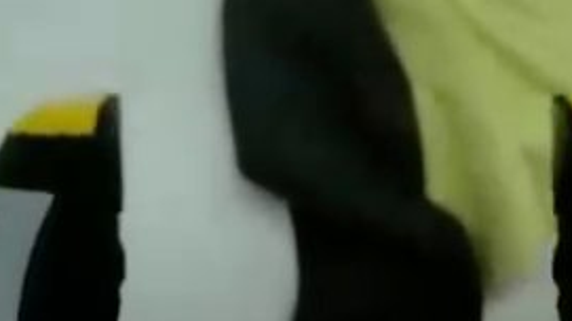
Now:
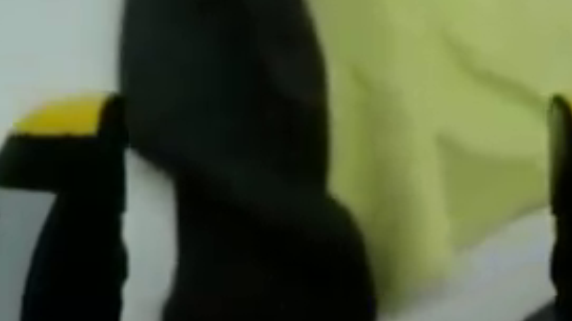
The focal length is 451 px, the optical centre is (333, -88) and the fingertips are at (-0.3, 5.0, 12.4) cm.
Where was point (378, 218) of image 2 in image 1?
[476, 221]
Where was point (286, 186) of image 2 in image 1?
[389, 201]
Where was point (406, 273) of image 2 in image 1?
[504, 262]
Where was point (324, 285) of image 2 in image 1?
[434, 285]
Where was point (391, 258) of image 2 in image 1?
[490, 252]
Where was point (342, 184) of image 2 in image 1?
[440, 194]
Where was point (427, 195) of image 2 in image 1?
[517, 198]
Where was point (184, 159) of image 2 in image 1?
[292, 182]
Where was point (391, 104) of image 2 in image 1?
[475, 121]
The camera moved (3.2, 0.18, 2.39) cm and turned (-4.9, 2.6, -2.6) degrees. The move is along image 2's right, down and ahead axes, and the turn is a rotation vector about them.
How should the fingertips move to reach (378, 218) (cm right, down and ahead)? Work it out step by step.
Same point in image 1: (476, 221)
Lens distortion: too large to triangulate
Depth by eye ≈ 16.4 cm
Right of the camera ≈ 2.0 cm
Down from the camera ≈ 13.5 cm
From the fingertips = (right, down, depth) − fingertips = (2.0, 13.5, 16.4) − (-0.3, 5.0, 12.4) = (2.3, 8.5, 4.0) cm
If I closed now, would that point be between the fingertips? no
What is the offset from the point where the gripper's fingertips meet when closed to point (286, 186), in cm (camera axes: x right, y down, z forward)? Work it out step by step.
Same point in image 1: (389, 201)
Lens distortion: too large to triangulate
Depth by eye ≈ 16.8 cm
Right of the camera ≈ -2.1 cm
Down from the camera ≈ 11.9 cm
From the fingertips = (right, down, depth) − fingertips = (-2.1, 11.9, 16.8) − (-0.3, 5.0, 12.4) = (-1.8, 6.9, 4.4) cm
If I closed now, would that point be between the fingertips? no
